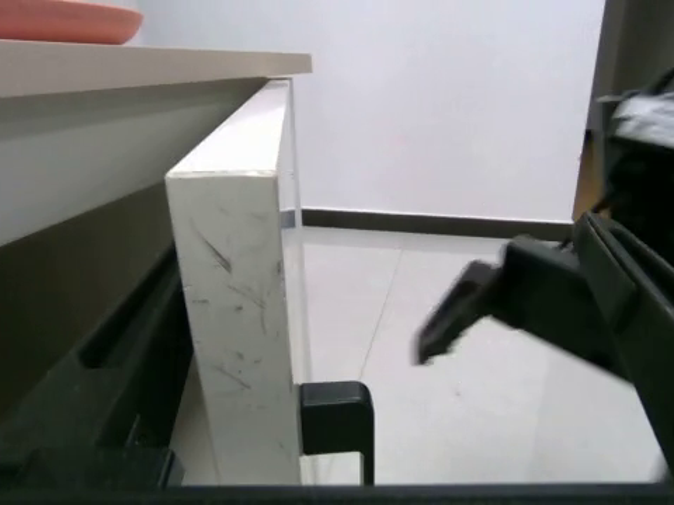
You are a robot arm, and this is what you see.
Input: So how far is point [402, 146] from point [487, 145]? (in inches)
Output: 12.0 inches
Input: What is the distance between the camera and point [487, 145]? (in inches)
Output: 63.1 inches
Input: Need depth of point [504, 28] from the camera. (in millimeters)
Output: 1483 millimeters
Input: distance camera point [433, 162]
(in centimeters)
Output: 166.1 centimeters
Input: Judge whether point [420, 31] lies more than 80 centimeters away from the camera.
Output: yes
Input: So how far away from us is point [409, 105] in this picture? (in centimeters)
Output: 160.5 centimeters
